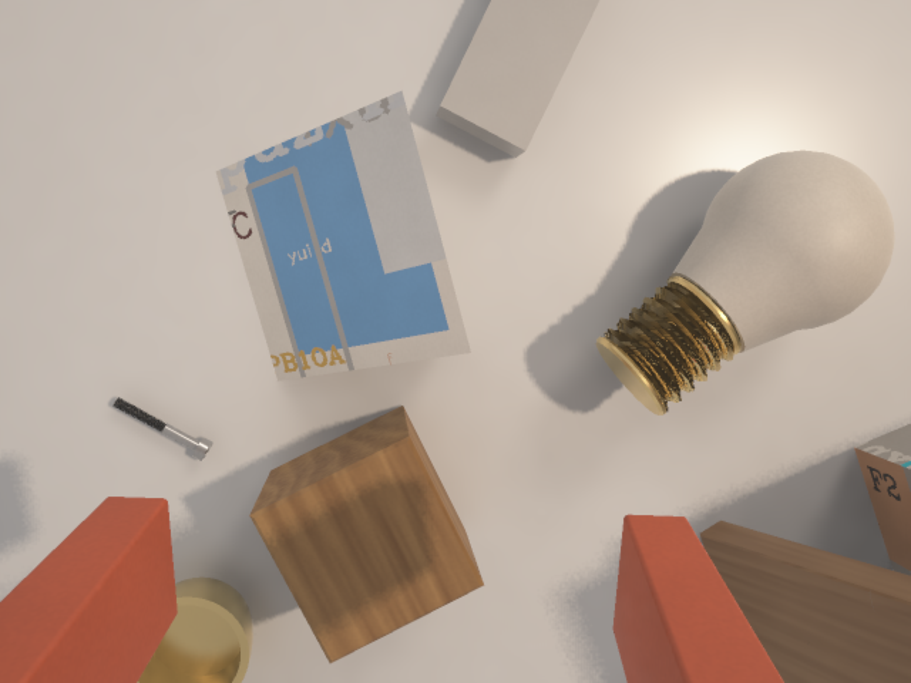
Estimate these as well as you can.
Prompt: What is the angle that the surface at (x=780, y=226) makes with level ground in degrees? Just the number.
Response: 37

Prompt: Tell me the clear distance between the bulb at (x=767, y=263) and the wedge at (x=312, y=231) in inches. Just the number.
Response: 1.4

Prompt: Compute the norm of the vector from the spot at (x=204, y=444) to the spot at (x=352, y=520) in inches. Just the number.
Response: 2.1

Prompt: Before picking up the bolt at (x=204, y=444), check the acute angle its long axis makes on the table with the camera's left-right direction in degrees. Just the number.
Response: 31

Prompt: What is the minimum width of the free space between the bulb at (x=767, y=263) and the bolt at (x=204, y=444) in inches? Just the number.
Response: 4.1

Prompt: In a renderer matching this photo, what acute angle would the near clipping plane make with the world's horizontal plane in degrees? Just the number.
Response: 8

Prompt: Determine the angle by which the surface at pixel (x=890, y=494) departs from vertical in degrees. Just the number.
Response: 0

